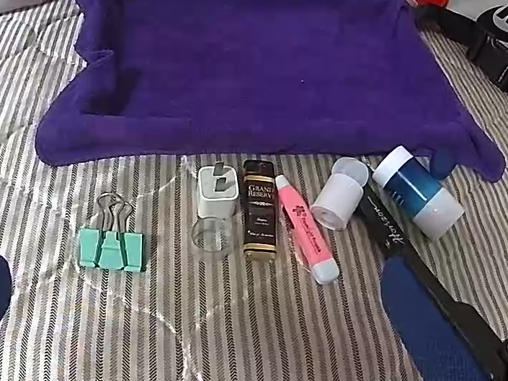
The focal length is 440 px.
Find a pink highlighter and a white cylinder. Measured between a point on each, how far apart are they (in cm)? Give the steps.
Pink highlighter: at (306, 230), depth ≈ 29.3 cm
White cylinder: at (339, 194), depth ≈ 29.4 cm
Offset in the image plane ≈ 3.4 cm
Depth offset = 29.4 − 29.3 = 0.1 cm
Distance = √(offset in the image plane² + depth offset²) = √(3.4² + 0.1²) = 3.4 cm
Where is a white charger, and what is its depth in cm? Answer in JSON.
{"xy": [217, 194], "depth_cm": 29.2}
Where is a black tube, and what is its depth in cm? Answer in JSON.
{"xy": [382, 222], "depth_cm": 30.0}
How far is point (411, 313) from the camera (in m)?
0.089
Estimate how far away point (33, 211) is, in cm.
30.1
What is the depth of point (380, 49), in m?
0.448
